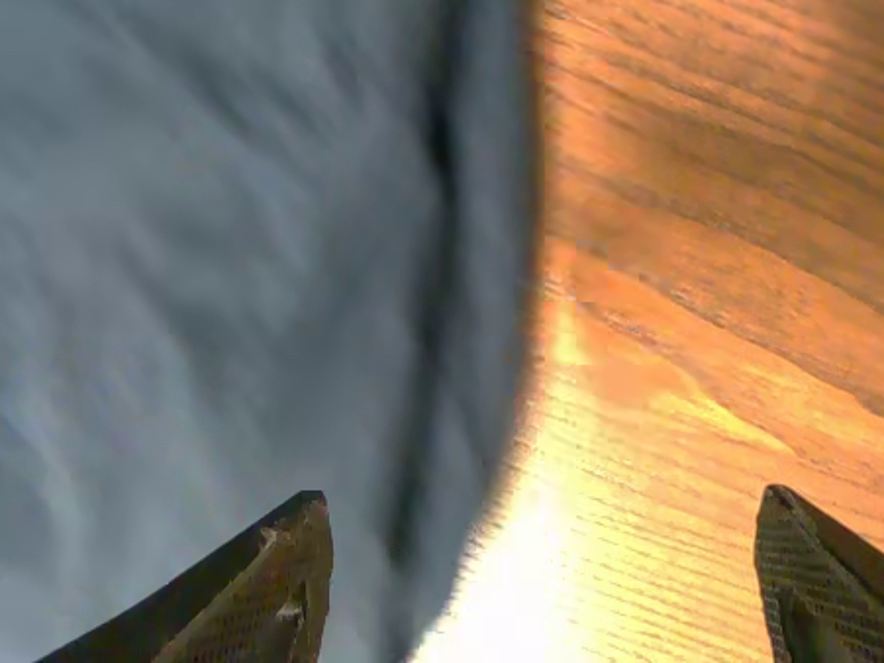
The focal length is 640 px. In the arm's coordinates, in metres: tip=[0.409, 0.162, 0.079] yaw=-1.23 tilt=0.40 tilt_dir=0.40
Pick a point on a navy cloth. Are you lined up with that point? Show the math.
Navy cloth: pixel (228, 181)
Where the gripper would land: (547, 419)
Offset right in the image ≈ -0.091 m
Offset up in the image ≈ 0.067 m
Image right, in the arm's axes = (cos(yaw), sin(yaw)) = (cos(-1.23), sin(-1.23)) = (0.334, -0.942)
Image up, in the arm's axes = (-sin(yaw), cos(yaw)) = (0.942, 0.334)
Move = offset right × image right + offset up × image up = -0.091 × (0.334, -0.942) + 0.067 × (0.942, 0.334) = (0.033, 0.108) m
New position = tip + move = (0.409, 0.162) + (0.033, 0.108) = (0.442, 0.270) m
Length of the move = √(0.033² + 0.108²) = 0.113 m
Lined up (within 0.02 m)? 0.113 ≥ 0.02, so no
